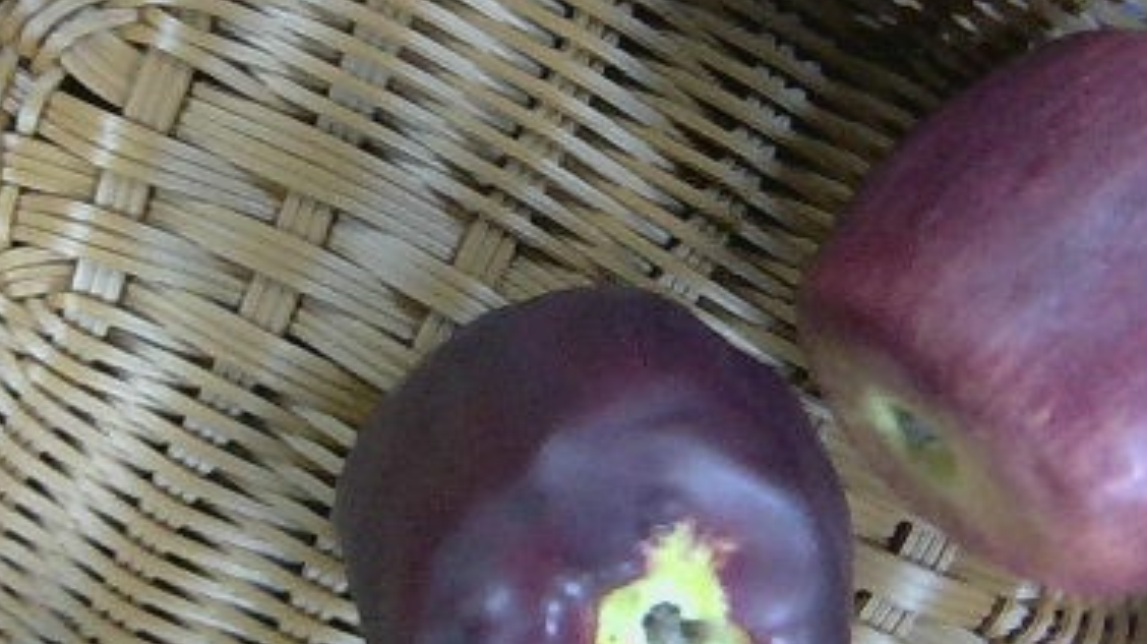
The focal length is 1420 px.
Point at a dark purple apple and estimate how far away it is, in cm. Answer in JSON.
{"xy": [596, 514], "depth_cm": 17.5}
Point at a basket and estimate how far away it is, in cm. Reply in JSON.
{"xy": [25, 1], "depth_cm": 23.6}
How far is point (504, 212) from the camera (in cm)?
24.5
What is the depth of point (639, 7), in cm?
24.9
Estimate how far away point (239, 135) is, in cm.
24.4
